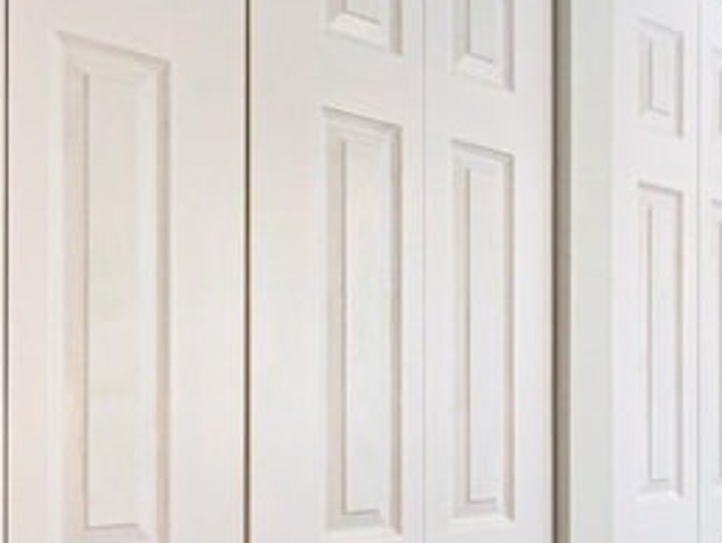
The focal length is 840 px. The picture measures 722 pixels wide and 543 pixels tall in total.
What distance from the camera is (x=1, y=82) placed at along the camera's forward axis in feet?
3.16

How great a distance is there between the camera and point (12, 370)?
91 centimetres

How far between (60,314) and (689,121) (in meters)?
1.49

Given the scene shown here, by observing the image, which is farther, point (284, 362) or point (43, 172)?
point (284, 362)

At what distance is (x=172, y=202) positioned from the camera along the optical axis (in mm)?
1098

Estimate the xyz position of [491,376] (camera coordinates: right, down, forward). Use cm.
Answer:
(21, 18, 147)

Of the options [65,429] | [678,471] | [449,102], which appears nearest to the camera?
[65,429]

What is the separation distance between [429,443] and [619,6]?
1.00 metres

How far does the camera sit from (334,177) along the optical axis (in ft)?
4.27

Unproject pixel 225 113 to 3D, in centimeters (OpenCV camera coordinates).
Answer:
(-19, -21, 117)

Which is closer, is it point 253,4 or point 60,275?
point 60,275

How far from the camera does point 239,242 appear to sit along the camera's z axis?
3.80ft

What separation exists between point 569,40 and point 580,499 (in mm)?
814

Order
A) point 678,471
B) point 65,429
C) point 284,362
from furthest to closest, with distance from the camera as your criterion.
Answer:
point 678,471, point 284,362, point 65,429

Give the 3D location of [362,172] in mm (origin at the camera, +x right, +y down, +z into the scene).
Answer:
(-8, -143, 1337)

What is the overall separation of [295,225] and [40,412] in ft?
1.52

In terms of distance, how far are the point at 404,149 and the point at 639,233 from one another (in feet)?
2.15

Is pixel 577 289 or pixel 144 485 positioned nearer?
pixel 144 485

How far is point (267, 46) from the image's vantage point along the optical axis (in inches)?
48.6

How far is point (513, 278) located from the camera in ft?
5.03

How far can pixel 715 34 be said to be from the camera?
2.11 m

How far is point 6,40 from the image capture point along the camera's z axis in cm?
98

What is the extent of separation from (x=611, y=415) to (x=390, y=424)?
0.54 metres
